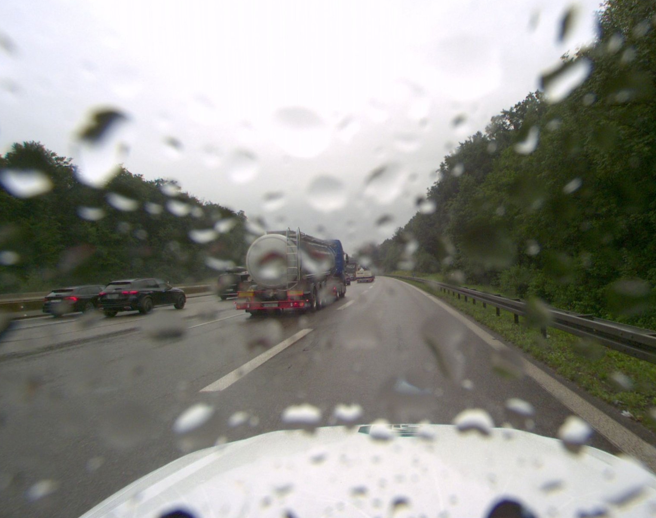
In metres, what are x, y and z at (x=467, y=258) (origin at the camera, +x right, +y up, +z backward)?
(14.79, 0.03, -42.18)

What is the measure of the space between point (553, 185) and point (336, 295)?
12.2 meters

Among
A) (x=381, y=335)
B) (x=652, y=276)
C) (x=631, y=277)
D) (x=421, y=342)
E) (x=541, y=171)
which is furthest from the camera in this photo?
(x=541, y=171)

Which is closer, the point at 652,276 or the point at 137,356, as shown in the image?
the point at 137,356

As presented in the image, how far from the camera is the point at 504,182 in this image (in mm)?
31934

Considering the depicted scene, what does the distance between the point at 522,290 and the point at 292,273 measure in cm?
1685

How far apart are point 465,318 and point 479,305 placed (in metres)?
2.84

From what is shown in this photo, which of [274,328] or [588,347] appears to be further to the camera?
[274,328]

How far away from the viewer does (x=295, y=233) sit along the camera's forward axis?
17.3 m

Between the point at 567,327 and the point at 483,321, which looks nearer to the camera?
the point at 567,327

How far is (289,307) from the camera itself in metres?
14.9

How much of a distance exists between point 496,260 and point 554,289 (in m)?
15.8

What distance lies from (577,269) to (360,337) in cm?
1241

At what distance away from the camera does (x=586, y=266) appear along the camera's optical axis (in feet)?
50.0

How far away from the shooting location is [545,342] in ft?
23.5

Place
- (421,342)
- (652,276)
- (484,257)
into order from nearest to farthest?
(421,342) < (652,276) < (484,257)

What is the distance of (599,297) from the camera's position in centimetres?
1574

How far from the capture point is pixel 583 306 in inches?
624

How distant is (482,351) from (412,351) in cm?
128

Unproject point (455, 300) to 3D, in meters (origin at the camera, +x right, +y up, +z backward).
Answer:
(5.94, -1.89, -18.55)

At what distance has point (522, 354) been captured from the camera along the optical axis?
6.86m

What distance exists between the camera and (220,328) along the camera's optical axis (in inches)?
489

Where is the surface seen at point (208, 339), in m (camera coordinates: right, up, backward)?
(-2.74, -1.89, -10.29)
